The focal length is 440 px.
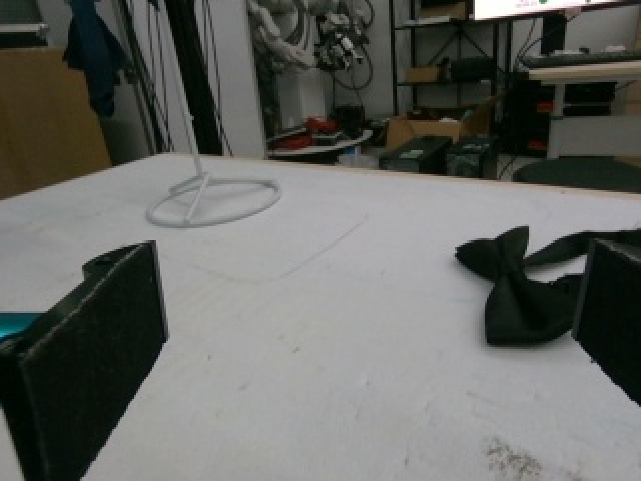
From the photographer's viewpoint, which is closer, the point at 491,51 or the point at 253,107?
the point at 253,107

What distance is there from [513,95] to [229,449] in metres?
2.845

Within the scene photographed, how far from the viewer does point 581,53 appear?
1401mm

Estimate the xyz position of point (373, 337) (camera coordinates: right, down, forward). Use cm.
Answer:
(2.7, 4.9, 21.9)

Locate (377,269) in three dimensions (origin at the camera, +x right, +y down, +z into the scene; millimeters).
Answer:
(37, 19, 283)

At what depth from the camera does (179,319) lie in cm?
25.5

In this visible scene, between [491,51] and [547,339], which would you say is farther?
[491,51]

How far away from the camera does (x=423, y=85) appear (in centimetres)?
300.2

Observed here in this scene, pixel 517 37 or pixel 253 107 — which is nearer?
pixel 253 107

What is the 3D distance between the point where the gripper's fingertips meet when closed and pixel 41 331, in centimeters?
7.4

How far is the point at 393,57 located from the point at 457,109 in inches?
27.07

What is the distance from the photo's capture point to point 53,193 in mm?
566

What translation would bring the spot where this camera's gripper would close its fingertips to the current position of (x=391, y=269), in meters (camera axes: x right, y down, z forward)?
(0.037, 0.012, 0.169)

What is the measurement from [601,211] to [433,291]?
0.563ft

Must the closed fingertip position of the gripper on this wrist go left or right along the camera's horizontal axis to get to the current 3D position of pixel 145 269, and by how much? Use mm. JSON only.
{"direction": "left", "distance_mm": 38}

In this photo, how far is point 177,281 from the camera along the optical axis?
29.9cm

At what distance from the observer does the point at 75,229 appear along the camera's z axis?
42.4 centimetres

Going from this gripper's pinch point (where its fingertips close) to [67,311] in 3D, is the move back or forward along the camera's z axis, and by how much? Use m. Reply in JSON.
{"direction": "back", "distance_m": 0.057}

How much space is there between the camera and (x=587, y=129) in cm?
155.6

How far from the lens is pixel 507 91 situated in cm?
258.5

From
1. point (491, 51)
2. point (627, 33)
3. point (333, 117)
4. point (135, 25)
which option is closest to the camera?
point (135, 25)

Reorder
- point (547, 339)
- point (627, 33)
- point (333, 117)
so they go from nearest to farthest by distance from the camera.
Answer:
point (547, 339) < point (627, 33) < point (333, 117)

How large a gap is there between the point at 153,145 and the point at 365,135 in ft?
5.223

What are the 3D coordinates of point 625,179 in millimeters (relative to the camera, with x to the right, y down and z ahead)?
(694, -139, 978)

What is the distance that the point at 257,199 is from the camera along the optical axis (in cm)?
44.7

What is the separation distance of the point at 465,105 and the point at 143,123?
2.042m
